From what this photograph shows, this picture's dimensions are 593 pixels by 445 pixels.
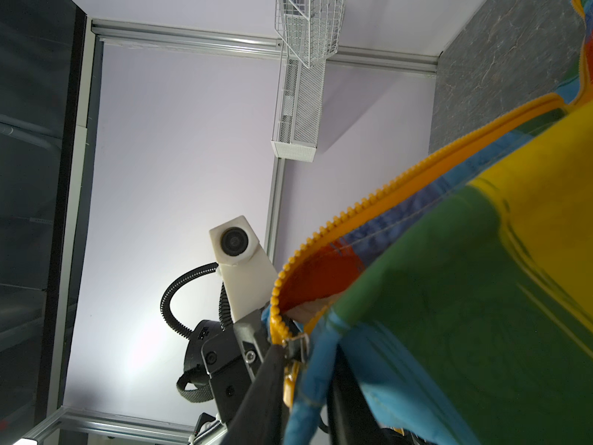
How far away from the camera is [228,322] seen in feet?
0.726

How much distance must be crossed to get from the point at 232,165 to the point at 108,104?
39.8 cm

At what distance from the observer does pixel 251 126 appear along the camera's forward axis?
692 millimetres

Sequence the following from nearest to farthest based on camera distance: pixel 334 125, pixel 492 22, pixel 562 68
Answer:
pixel 562 68
pixel 492 22
pixel 334 125

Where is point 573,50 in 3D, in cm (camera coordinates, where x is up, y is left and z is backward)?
(17.9, -30.8, -26.2)

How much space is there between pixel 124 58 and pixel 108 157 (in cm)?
26.9

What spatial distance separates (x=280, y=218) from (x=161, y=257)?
34.9cm

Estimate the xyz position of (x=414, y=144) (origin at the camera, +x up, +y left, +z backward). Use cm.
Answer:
(19.8, -31.9, -65.9)

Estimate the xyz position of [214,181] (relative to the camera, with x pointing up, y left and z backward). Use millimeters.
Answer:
(108, 228, -702)

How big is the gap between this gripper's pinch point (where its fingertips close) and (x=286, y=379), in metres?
0.012

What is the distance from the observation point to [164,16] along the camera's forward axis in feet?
2.083

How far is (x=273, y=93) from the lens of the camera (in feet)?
2.253

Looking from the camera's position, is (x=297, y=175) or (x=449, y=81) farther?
(x=297, y=175)

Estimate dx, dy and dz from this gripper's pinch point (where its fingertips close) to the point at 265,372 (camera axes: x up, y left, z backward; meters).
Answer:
(0.005, 0.011, 0.018)

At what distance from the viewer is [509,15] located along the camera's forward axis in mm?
365

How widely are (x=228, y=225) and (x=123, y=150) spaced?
703mm

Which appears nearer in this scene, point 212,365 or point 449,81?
point 212,365

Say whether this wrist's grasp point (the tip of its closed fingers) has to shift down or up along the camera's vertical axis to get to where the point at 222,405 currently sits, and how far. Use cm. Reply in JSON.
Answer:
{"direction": "down", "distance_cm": 6.7}

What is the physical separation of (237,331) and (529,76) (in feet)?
1.499

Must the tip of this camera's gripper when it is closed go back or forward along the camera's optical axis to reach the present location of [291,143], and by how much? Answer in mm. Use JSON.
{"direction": "forward", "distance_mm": 432}

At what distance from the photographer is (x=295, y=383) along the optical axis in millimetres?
75

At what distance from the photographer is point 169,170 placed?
71.1 cm

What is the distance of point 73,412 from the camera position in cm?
72.8

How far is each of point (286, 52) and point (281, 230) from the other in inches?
15.70

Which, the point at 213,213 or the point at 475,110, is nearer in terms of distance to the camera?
the point at 475,110

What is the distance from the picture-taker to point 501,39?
380 millimetres

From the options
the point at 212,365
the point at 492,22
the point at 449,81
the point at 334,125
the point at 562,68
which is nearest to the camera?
the point at 212,365
